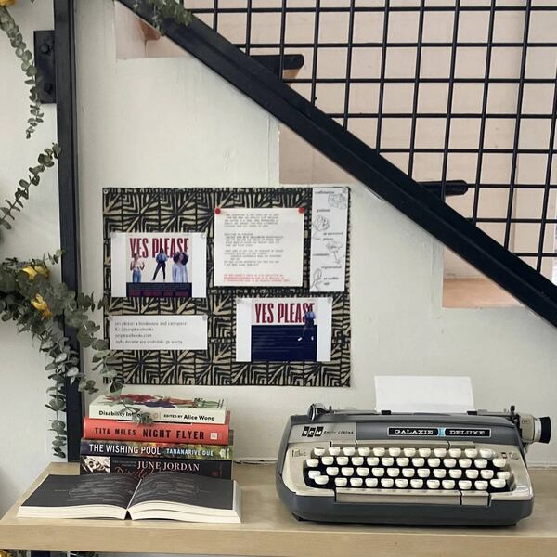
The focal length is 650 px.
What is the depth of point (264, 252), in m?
1.463
